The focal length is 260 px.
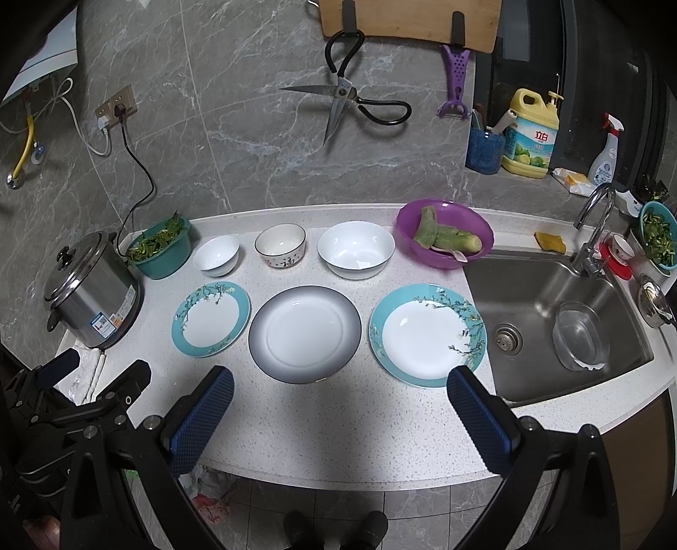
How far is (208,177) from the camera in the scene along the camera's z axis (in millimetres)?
495

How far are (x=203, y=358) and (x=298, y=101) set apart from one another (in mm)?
490

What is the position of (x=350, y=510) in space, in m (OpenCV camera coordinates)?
(0.040, 0.748, 0.649)

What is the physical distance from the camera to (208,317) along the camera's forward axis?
437mm

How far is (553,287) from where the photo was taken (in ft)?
1.487

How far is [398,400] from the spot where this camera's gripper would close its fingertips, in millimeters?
232

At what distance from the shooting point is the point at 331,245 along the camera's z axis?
1.754ft

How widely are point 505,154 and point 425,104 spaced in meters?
0.228

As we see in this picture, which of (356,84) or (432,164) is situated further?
(432,164)

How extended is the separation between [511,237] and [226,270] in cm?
68.4

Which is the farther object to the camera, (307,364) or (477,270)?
(477,270)

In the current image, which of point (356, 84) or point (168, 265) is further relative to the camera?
point (168, 265)

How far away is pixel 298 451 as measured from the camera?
11.05 inches

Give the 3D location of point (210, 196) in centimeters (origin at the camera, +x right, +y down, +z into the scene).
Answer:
(-30.4, -22.8, 53.2)

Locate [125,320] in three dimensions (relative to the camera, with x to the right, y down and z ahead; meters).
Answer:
(-0.446, 0.061, 0.401)

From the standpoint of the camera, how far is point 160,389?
0.336 meters

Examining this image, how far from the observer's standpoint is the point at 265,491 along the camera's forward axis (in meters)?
0.706

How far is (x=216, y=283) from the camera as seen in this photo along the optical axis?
0.483 m

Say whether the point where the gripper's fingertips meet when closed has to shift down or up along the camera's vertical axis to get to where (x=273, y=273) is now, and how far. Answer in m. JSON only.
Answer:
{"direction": "up", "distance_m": 0.072}

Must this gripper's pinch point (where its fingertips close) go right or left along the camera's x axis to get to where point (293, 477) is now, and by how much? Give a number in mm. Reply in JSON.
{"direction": "left", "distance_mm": 58}

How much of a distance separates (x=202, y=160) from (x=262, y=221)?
0.208 m

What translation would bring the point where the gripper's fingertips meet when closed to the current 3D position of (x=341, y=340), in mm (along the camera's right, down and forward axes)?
(3, 38, 259)

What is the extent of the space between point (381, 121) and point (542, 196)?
0.465 metres

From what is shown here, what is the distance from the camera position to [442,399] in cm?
30.9

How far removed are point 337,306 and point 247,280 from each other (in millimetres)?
196
